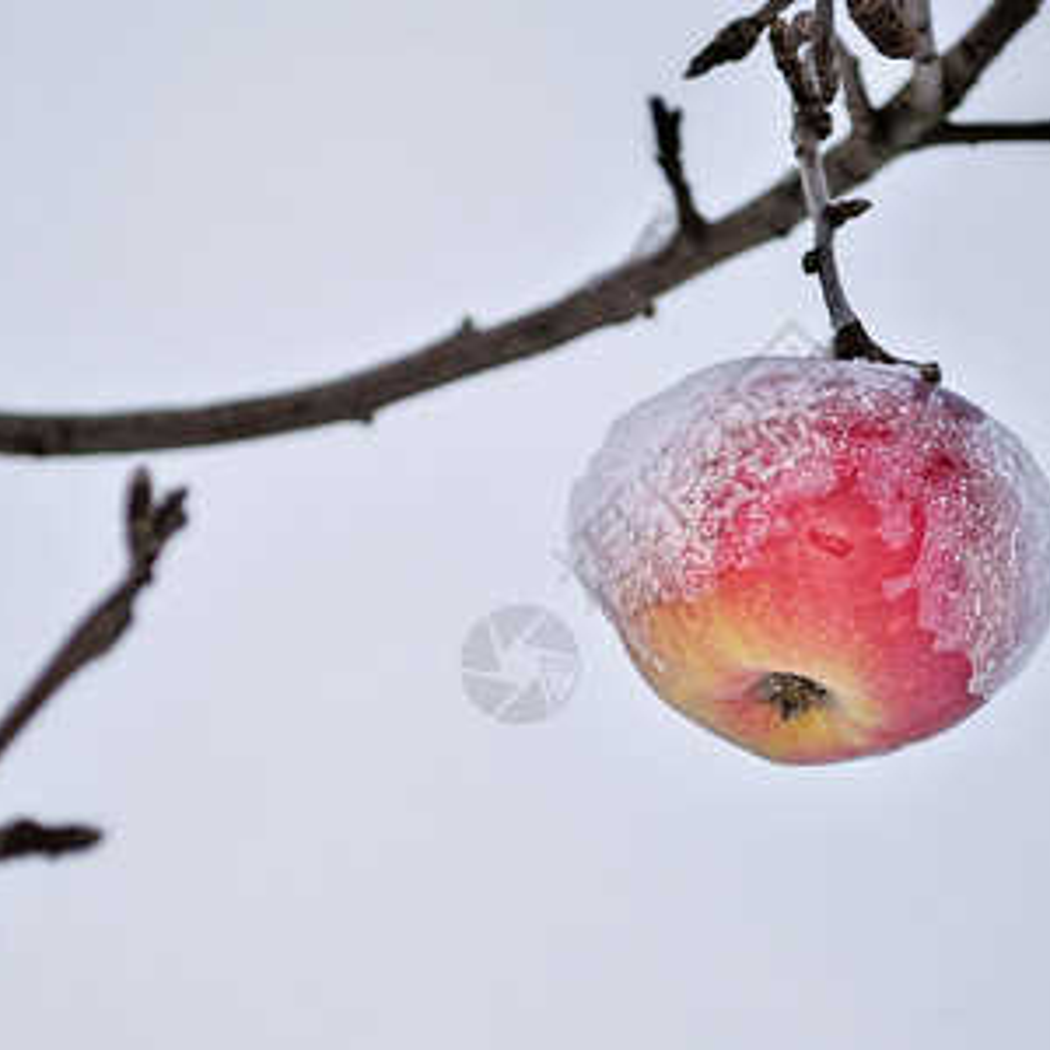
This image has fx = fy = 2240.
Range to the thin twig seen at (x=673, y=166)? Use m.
approx. 0.304 m

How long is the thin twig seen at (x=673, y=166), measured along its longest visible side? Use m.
approx. 0.020 m

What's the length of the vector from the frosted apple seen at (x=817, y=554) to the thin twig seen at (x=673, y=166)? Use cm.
approx. 5.8 cm

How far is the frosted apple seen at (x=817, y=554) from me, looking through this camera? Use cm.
approx. 31.7 cm

